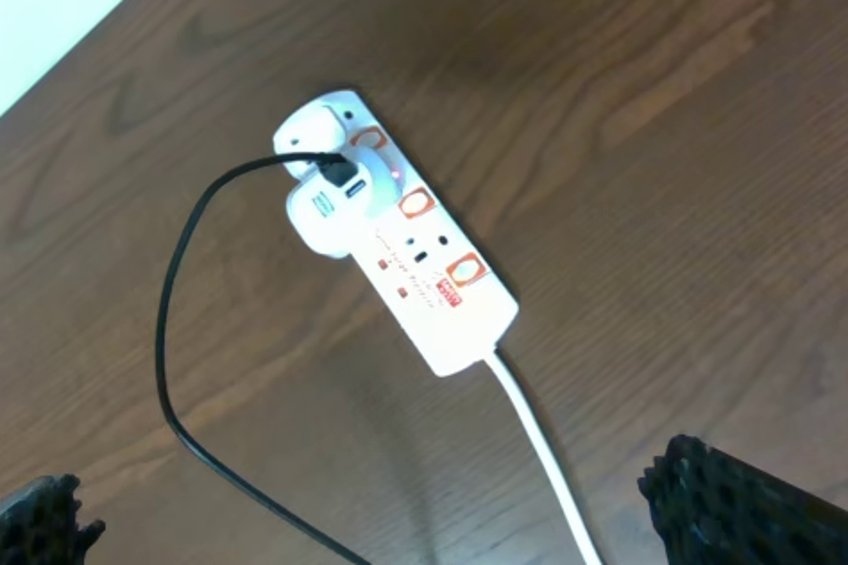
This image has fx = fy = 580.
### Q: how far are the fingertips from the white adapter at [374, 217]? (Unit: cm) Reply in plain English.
27.2 cm in a straight line.

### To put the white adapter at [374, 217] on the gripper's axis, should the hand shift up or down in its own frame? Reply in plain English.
It's down in the gripper's frame.

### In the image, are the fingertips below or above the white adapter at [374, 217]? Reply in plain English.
In the image, the fingertips are below the white adapter at [374, 217].

